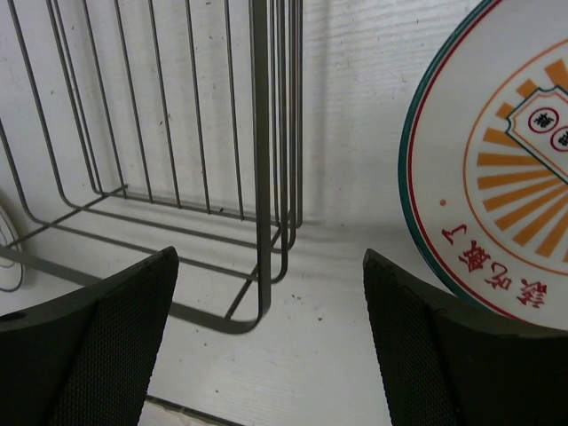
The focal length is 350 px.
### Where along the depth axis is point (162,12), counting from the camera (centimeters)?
Its depth is about 25.2 cm.

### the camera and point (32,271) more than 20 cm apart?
Yes.

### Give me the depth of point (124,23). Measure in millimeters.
270 mm or so.

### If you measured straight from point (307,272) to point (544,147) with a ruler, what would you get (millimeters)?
Just about 174 mm.

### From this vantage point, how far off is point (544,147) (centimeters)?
The depth is 17.5 cm.

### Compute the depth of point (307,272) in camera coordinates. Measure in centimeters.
Around 28.1 cm.

